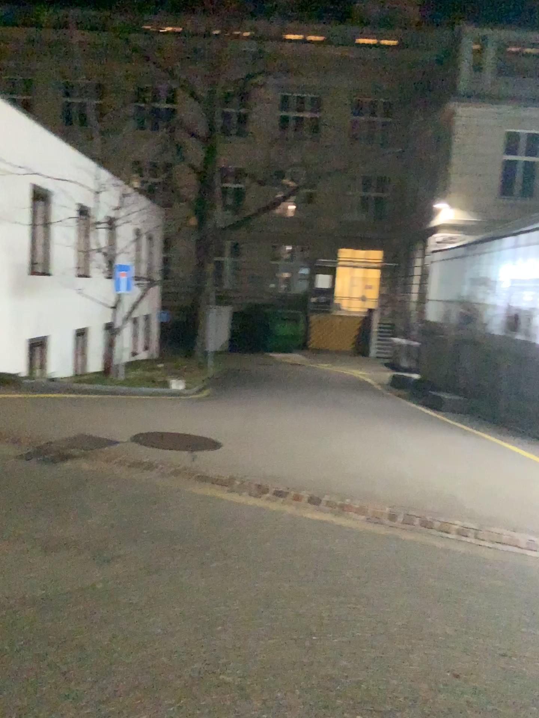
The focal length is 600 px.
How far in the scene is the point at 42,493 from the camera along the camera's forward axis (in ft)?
14.5

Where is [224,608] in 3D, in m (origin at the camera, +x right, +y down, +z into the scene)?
(-0.23, 1.34, 3.12)

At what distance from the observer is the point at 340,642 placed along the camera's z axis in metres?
2.92

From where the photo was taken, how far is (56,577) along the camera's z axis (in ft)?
10.6

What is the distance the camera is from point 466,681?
272 centimetres

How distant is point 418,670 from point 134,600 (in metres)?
1.44

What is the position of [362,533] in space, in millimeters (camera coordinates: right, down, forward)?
(686, 1332, 4371)

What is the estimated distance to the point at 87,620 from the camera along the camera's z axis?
9.46 feet

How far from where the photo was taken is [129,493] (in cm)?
465

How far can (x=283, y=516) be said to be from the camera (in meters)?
4.56

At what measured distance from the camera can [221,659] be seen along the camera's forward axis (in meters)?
2.70

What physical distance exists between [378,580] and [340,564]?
0.93ft

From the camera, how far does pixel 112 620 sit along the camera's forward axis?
2908mm

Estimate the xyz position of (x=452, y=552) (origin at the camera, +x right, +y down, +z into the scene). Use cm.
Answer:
(128, 140, 416)
